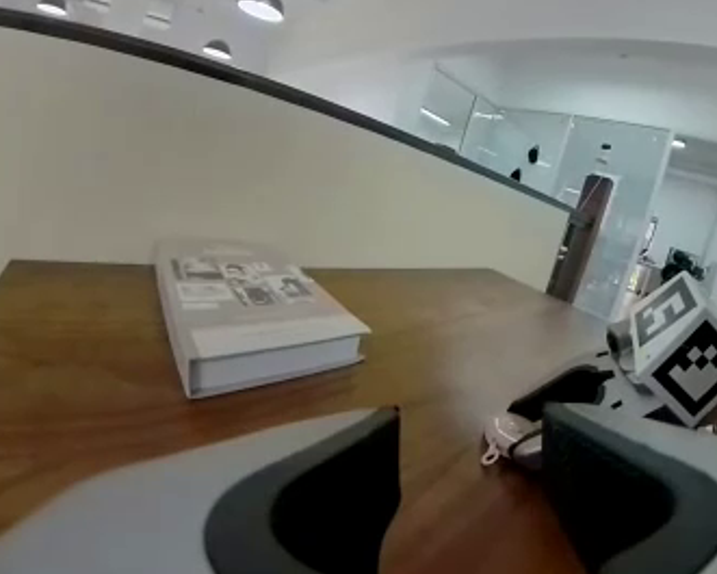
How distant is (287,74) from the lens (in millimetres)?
4780

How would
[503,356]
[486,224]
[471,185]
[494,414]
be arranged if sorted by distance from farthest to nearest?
[486,224] > [471,185] > [503,356] > [494,414]

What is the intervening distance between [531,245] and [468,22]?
241.3 cm

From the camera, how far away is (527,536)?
169 mm

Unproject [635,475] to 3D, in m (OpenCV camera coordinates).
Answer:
(0.060, 0.049, 0.054)

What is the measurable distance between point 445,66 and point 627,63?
2182 mm

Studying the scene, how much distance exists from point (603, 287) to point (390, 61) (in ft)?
11.644

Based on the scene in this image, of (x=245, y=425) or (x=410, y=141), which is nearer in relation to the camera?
(x=245, y=425)

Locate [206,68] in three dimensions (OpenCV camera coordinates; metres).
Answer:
(-0.214, -0.266, 0.382)

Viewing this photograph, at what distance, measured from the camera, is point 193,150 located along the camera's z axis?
419 millimetres

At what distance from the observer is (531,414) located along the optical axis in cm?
27.0

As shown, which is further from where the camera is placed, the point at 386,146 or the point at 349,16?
the point at 349,16

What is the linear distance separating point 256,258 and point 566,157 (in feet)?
13.351

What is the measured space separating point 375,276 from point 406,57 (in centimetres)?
338.8

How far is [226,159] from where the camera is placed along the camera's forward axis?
44.6 cm

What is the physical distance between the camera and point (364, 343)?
1.281ft

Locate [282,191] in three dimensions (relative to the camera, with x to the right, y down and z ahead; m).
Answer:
(-0.119, -0.141, 0.508)

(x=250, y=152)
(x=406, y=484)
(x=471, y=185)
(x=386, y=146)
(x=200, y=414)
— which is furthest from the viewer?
(x=471, y=185)

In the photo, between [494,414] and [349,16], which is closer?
[494,414]

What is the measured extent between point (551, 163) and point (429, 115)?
166.1 cm

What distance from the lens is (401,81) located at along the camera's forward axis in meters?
3.300

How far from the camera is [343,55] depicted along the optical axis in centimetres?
369.2

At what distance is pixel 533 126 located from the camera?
3527 mm
